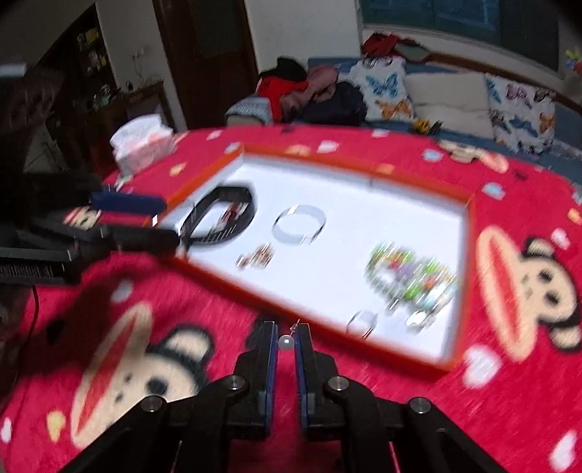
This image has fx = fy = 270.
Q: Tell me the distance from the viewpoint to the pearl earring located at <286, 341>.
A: 12.3cm
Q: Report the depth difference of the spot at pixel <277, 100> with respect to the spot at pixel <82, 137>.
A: -60.8cm
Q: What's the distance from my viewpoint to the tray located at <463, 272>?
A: 18.3cm
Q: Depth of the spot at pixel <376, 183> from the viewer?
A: 29.0cm
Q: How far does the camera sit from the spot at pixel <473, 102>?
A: 124.0cm
